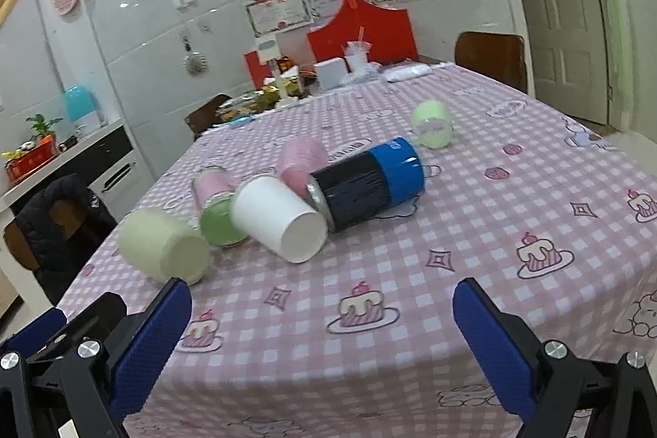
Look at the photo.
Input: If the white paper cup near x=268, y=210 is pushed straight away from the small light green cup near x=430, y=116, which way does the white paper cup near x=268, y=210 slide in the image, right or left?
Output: left
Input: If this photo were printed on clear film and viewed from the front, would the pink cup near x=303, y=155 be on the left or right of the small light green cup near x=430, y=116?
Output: left
